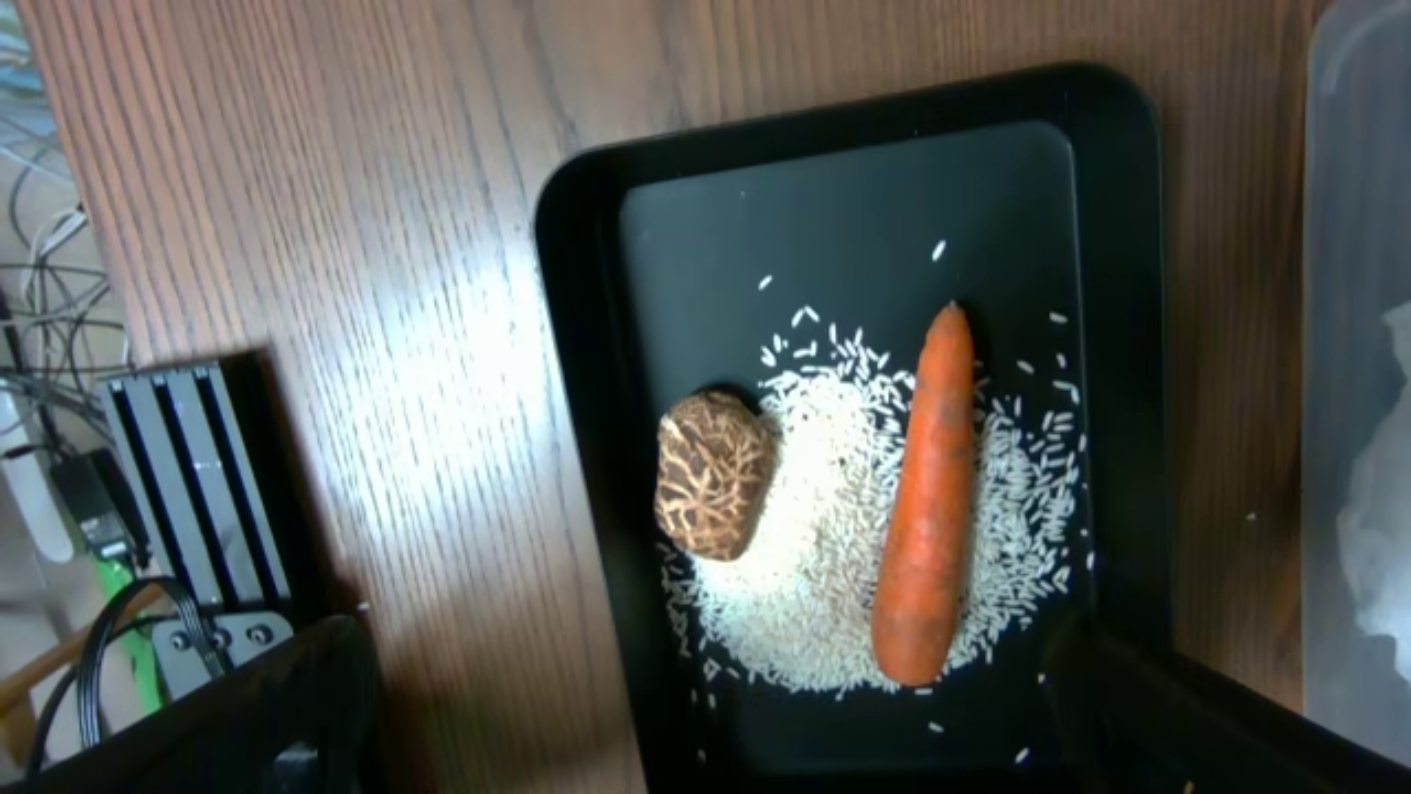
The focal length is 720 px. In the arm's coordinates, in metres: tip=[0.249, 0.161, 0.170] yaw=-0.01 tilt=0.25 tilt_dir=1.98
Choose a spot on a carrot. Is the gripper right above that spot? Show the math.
Carrot: pixel (922, 559)
Spot straight below the gripper: (759, 384)
Offset right in the picture ~ 0.060 m
Offset up in the picture ~ -0.056 m
Picture right, in the arm's axes = (cos(yaw), sin(yaw)) = (cos(-0.01), sin(-0.01)) = (1.000, -0.010)
Picture up, in the arm's axes = (-sin(yaw), cos(yaw)) = (0.010, 1.000)
Move = offset right * picture right + offset up * picture up = 0.060 * (1.000, -0.010) + (-0.056) * (0.010, 1.000) = (0.059, -0.057) m
Goal = tip + move = (0.249, 0.161) + (0.059, -0.057) = (0.308, 0.104) m
Length of the move = sqrt(0.059**2 + (-0.057)**2) = 0.082 m
Lined up (within 0.02 m)? 0.082 >= 0.02, so no
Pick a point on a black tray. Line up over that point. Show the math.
Black tray: pixel (1006, 164)
Spot straight below the gripper: (759, 384)
Offset right in the picture ~ 0.080 m
Offset up in the picture ~ 0.079 m
Picture right, in the arm's axes = (cos(yaw), sin(yaw)) = (cos(-0.01), sin(-0.01)) = (1.000, -0.010)
Picture up, in the arm's axes = (-sin(yaw), cos(yaw)) = (0.010, 1.000)
Move = offset right * picture right + offset up * picture up = 0.080 * (1.000, -0.010) + 0.079 * (0.010, 1.000) = (0.081, 0.078) m
Goal = tip + move = (0.249, 0.161) + (0.081, 0.078) = (0.330, 0.239) m
Length of the move = sqrt(0.081**2 + 0.078**2) = 0.112 m
Lined up before moving (within 0.02 m)? 0.112 >= 0.02, so no
